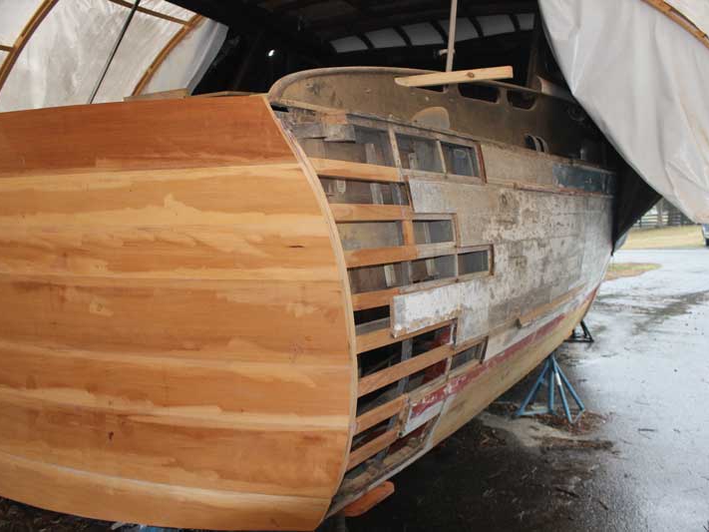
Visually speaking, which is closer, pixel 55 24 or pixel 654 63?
pixel 654 63

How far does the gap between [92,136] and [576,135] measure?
130 inches

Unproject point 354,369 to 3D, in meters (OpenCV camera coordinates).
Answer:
(0.00, 0.30, 1.54)

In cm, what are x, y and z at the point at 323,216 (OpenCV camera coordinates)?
(-9, -14, 147)

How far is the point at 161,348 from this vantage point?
5.26 feet

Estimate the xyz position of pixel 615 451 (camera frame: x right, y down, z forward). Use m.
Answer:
(1.71, 1.22, 3.52)

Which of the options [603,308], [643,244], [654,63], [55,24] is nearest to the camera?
[654,63]

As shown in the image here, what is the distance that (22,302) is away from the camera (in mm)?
1708

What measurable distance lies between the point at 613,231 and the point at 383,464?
358 centimetres

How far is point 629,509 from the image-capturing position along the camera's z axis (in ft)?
9.39

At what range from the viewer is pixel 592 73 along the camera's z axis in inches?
106

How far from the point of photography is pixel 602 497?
117 inches

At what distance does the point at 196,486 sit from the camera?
65.7 inches

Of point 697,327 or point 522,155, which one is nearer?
point 522,155

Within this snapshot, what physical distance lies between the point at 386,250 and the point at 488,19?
386 cm

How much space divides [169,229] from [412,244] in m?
0.78

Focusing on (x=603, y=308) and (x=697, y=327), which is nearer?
(x=697, y=327)

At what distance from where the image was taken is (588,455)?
137 inches

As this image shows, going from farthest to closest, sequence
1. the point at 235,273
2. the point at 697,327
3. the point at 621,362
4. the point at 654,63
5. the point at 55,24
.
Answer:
1. the point at 697,327
2. the point at 621,362
3. the point at 55,24
4. the point at 654,63
5. the point at 235,273

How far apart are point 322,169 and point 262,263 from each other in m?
0.32

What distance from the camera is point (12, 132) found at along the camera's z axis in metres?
1.63

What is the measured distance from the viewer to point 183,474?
5.49ft

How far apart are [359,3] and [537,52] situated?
5.99ft
